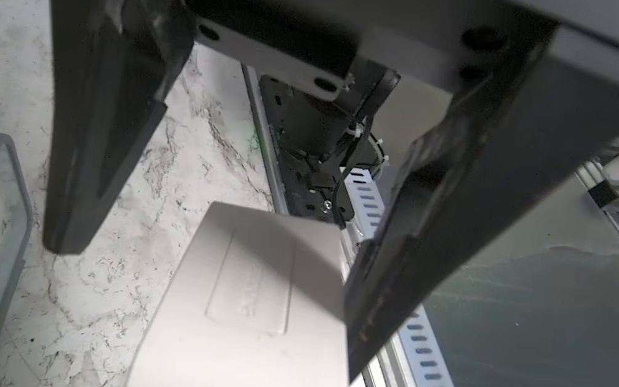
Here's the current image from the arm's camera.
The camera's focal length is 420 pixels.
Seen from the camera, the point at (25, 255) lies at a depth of 269 mm.
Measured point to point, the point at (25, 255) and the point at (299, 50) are 271 mm apart.
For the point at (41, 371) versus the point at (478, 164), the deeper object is the point at (41, 371).
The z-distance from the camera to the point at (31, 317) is 248 mm.
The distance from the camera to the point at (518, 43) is 79 mm.
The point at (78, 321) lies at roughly 262 mm from the camera.
